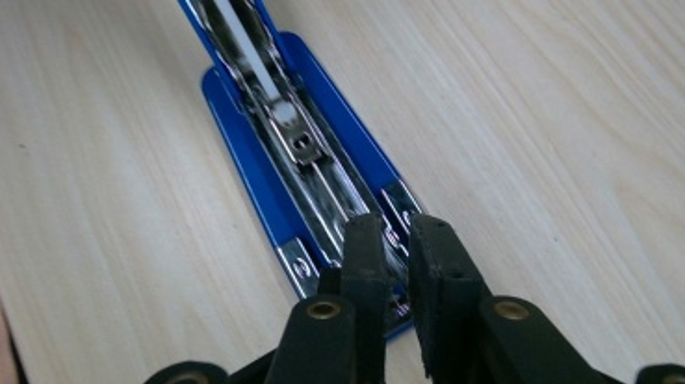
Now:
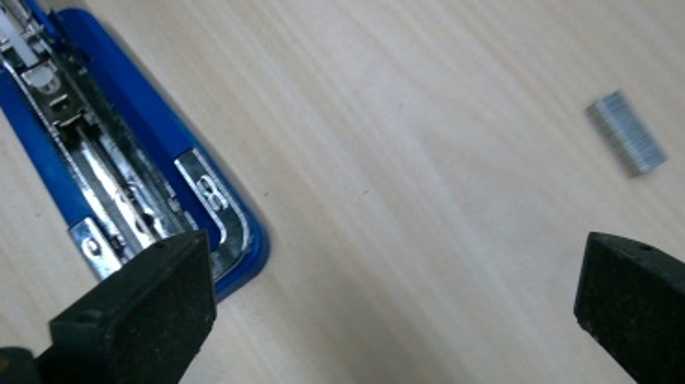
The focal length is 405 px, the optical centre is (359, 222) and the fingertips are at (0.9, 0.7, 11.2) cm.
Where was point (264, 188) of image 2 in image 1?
[453, 223]
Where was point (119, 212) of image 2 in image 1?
[331, 237]
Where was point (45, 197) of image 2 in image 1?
[243, 210]
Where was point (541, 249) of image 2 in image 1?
out of view
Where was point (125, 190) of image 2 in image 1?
[338, 218]
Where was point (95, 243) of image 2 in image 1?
[303, 264]
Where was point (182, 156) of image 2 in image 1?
[390, 187]
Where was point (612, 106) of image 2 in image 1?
out of view
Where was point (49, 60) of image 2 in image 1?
[290, 95]
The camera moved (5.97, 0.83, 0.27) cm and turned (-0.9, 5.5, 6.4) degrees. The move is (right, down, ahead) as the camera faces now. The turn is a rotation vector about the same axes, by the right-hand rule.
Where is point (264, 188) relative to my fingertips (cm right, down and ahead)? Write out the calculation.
In image 1: (453, 223)
Lens distortion: small
With the camera's turn undone = (453, 223) rotated by (0.9, -5.5, -6.4) degrees = (412, 209)
Shift in x = 412 − 264 = 148 px
Pixels from centre = 412 − 359 = 53 px
Depth = (focal length × move right − pixels from centre × move ahead) ÷ shift = (405 × 5.97 − 53 × 0.27) ÷ 148 = (2417.85 − 14.31) ÷ 148 = 2403.54 ÷ 148 = 16.2 cm
Right of the camera = (x − centre x) × depth ÷ focal length = (264 − 359) × 16.2 ÷ 405 = -3.8 cm
Down from the camera = (y − centre y) × depth ÷ focal length = (188 − 222) × 16.2 ÷ 405 = -1.4 cm
From the fingertips = (right, down, depth) − fingertips = (-3.8, -1.4, 16.2) − (0.9, 0.7, 11.2) = (-4.7, -2.1, 5.0) cm
Would closing now pinch that exact spot? no
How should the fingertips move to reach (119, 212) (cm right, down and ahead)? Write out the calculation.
In image 1: (331, 237)
Lens distortion: small
With the camera's turn undone = (331, 237) rotated by (0.9, -5.5, -6.4) degrees = (293, 236)
Shift in x = 293 − 119 = 174 px
Pixels from centre = 293 − 359 = -66 px
Depth = (focal length × move right − pixels from centre × move ahead) ÷ shift = (405 × 5.97 − (-66) × 0.27) ÷ 174 = (2417.85 − (-17.82)) ÷ 174 = 2435.67 ÷ 174 = 14.0 cm
Right of the camera = (x − centre x) × depth ÷ focal length = (119 − 359) × 14.0 ÷ 405 = -8.3 cm
Down from the camera = (y − centre y) × depth ÷ focal length = (212 − 222) × 14.0 ÷ 405 = -0.3 cm
From the fingertips = (right, down, depth) − fingertips = (-8.3, -0.3, 14.0) − (0.9, 0.7, 11.2) = (-9.2, -1.0, 2.8) cm
Would closing now pinch that exact spot? no
